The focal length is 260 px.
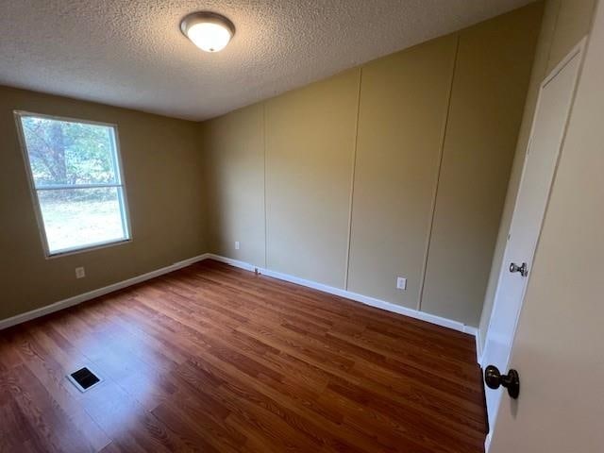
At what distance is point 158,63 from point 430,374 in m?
3.15

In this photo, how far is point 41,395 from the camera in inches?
65.2

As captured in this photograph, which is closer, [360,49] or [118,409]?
[118,409]

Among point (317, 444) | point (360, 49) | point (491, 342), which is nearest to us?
point (317, 444)

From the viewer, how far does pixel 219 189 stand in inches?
150

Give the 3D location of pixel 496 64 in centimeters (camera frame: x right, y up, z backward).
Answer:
(145, 121, -192)

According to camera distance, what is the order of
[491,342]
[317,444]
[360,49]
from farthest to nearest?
[360,49]
[491,342]
[317,444]

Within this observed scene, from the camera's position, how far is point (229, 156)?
356 cm

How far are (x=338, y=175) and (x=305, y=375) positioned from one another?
6.20 ft

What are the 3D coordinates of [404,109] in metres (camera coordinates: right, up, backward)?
(0.92, 1.06, -2.32)

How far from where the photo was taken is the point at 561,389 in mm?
429

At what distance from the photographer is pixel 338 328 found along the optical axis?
2.42 metres

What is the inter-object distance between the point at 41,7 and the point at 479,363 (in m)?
3.57

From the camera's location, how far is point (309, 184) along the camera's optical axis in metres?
2.97

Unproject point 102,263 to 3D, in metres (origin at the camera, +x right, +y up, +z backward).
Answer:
(-2.29, -0.43, -2.97)

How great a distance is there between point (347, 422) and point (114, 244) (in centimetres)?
306

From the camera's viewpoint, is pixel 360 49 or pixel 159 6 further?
pixel 360 49

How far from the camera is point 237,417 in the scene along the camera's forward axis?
60.7 inches

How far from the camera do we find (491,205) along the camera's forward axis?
2096 millimetres

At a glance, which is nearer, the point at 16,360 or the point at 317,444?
the point at 317,444

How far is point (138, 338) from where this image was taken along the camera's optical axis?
2.23 metres

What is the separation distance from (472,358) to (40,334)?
12.0ft

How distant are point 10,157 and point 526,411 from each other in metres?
3.57
